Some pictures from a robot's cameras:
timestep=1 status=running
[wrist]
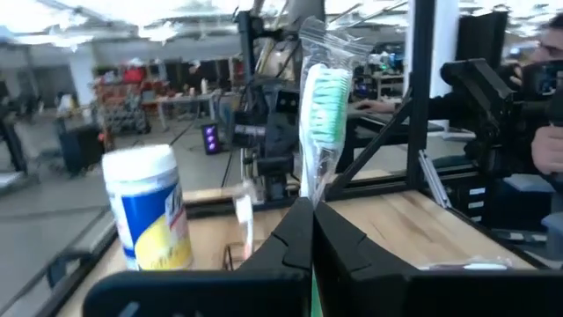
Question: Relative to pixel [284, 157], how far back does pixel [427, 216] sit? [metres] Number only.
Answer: 0.109

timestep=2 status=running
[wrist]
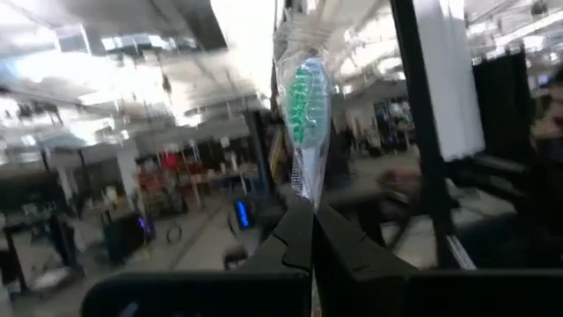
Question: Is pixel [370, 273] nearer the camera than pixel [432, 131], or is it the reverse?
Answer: pixel [370, 273]

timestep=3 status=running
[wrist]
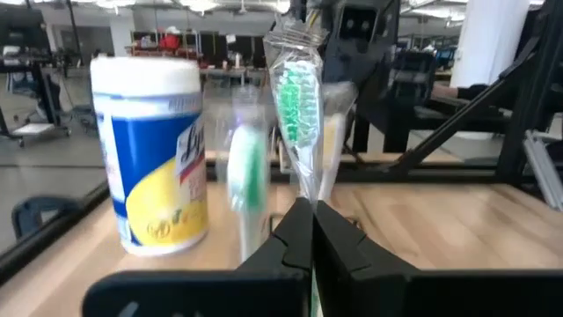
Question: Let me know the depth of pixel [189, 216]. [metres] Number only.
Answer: 0.328

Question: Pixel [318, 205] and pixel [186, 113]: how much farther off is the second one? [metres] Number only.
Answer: 0.200

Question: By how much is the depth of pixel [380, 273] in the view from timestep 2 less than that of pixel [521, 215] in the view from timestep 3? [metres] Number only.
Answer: 0.423

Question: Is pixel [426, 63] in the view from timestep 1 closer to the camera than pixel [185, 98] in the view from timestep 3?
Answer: no

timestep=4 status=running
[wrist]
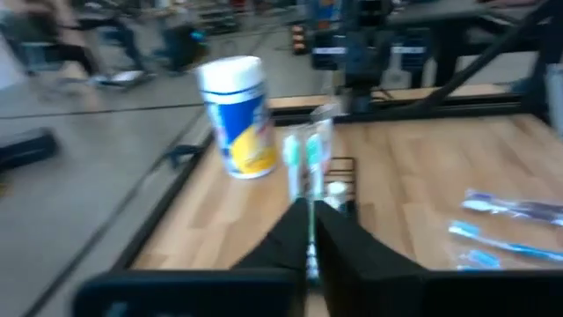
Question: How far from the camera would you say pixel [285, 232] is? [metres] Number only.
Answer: 0.077

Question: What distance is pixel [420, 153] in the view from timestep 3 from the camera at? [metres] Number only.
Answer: 0.584

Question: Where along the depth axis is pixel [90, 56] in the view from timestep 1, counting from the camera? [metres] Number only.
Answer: 4.481

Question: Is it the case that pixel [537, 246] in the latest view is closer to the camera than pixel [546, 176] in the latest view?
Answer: yes

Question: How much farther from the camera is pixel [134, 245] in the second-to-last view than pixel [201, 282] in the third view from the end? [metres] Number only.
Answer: 0.287

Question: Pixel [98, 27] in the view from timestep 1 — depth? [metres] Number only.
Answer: 4.439

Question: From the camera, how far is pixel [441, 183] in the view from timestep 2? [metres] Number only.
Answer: 0.614

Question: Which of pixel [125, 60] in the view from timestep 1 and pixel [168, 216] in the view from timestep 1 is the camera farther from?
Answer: pixel [125, 60] in the view from timestep 1

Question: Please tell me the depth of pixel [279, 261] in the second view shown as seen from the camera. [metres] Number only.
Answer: 0.061

